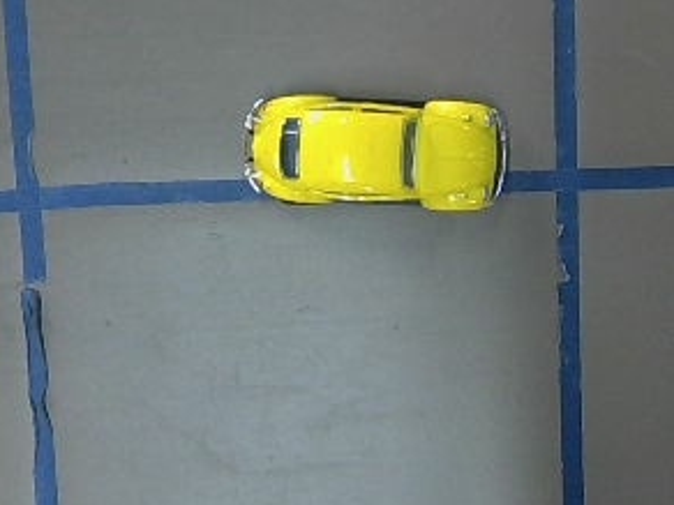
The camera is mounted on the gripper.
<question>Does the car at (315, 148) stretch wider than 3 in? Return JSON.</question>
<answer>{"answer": false}</answer>
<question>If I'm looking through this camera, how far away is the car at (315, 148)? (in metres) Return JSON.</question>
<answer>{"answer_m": 0.445}</answer>
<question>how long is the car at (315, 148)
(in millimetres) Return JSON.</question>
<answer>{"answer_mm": 113}</answer>
